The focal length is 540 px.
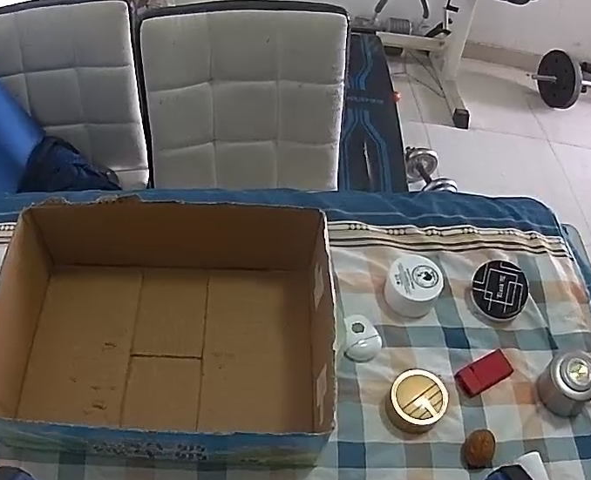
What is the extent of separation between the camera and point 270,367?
549 millimetres

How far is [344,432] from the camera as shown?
1.678 ft

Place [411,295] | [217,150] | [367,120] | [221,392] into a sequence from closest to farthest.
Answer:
1. [221,392]
2. [411,295]
3. [217,150]
4. [367,120]

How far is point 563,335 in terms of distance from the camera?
600mm

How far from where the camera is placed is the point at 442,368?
568mm

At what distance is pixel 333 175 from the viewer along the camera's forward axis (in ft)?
3.678

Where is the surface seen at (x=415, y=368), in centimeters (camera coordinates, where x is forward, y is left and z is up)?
(55.8, -13.1, -13.7)

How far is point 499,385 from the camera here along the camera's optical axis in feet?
1.833

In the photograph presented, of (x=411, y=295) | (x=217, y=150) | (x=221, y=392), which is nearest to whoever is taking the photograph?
(x=221, y=392)

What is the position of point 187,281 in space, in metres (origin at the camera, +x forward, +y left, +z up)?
(0.607, 0.124, -0.047)

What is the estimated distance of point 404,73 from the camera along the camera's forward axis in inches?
89.80

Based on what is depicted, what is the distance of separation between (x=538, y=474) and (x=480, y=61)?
7.784 feet

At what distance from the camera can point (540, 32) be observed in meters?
2.319

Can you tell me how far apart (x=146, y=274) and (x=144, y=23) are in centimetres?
49.0

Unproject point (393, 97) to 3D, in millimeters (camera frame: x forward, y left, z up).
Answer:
(1830, -347, 510)

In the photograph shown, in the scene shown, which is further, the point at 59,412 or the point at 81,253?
the point at 81,253

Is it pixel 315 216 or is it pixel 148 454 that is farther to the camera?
pixel 315 216

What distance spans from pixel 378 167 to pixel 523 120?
37.12 inches

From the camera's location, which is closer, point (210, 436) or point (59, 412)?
point (210, 436)

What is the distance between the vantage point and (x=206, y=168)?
1.080m

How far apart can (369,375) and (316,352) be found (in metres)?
0.070

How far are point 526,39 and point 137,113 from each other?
2100mm

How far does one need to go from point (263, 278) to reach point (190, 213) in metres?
0.120
